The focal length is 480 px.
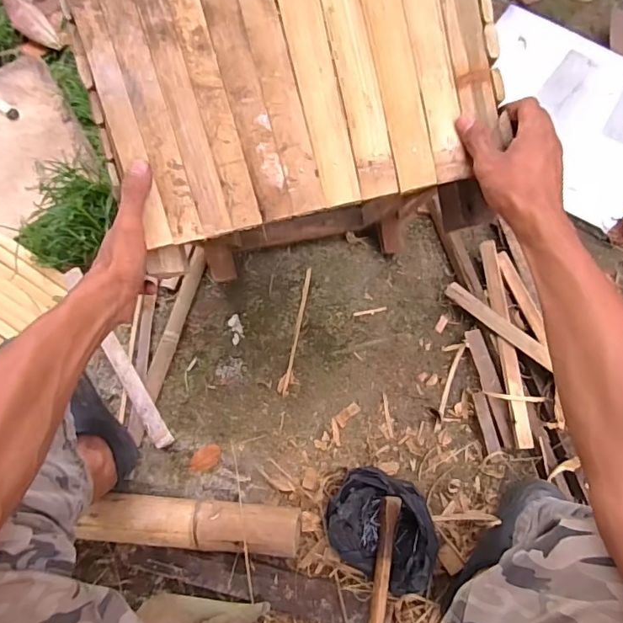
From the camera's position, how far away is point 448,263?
929 mm

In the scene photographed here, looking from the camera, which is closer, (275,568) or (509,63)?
(275,568)

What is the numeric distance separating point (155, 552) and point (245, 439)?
0.231 meters

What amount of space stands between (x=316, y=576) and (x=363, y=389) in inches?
12.59

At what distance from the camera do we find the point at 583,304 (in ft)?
1.096

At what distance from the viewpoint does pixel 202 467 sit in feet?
2.646

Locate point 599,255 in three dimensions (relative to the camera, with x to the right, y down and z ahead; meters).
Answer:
(0.558, -0.103, 0.914)

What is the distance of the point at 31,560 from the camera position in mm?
360

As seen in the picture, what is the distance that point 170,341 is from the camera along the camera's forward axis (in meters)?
0.898

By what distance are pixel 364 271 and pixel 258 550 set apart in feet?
1.752

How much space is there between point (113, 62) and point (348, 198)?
0.236 meters

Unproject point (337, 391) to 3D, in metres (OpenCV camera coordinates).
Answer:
(0.048, 0.148, 0.849)

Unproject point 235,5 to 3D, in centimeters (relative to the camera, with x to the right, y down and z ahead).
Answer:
(-6.5, -26.6, 46.2)

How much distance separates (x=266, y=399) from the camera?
0.851m

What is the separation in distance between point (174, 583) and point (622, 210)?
42.22 inches

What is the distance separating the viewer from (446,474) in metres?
0.779

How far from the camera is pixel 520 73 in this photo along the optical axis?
1.049m

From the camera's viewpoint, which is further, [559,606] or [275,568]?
[275,568]

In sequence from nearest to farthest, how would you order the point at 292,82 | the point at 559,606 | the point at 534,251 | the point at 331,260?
the point at 559,606
the point at 534,251
the point at 292,82
the point at 331,260

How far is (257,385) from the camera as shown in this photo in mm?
865

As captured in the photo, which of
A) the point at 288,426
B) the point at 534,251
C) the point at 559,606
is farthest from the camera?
the point at 288,426

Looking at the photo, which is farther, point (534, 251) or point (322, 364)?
point (322, 364)

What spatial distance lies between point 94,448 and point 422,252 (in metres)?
0.672
